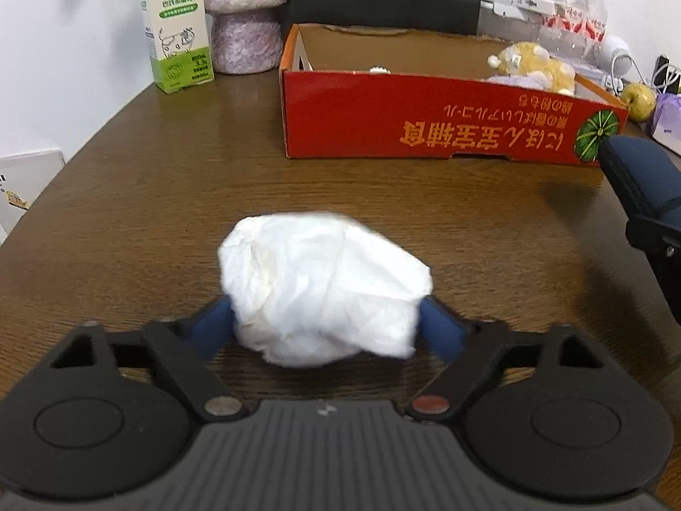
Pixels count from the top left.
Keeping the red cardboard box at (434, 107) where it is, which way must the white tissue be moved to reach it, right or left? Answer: right
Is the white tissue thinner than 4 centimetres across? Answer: nope
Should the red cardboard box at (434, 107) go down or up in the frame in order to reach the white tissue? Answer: down
